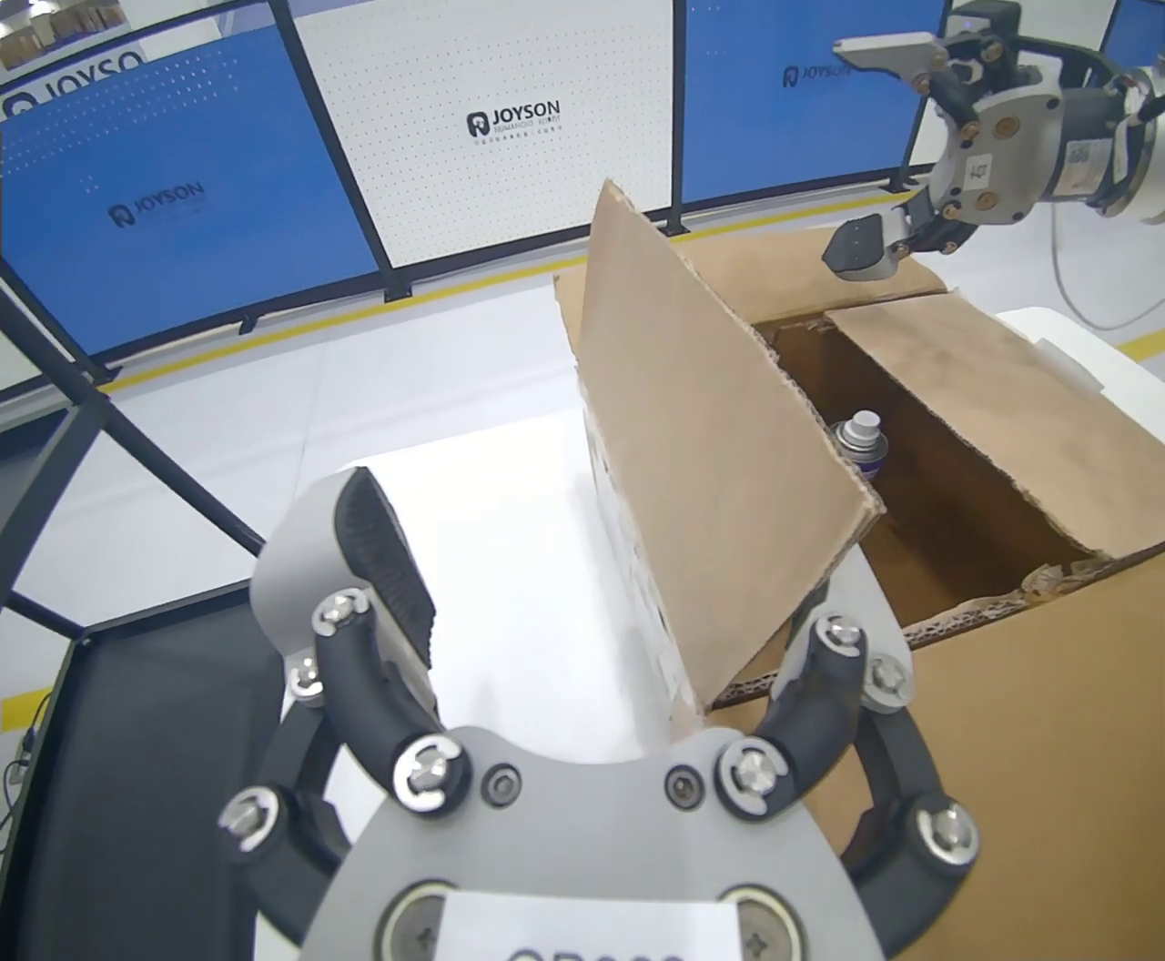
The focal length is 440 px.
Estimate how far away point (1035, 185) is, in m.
0.202
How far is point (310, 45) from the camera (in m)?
1.388
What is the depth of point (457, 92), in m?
1.638
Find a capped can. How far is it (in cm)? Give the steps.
Position in the image: (861, 441)
Opposite edges: (851, 418), (880, 467)
Size in pixels = sqrt((880 - 851)^2 + (467 - 418)^2) = 57 px
Real size: about 4.1 cm
Distance = focal length * real size / size in pixels = 440 * 4.1 / 57 = 31.6 cm
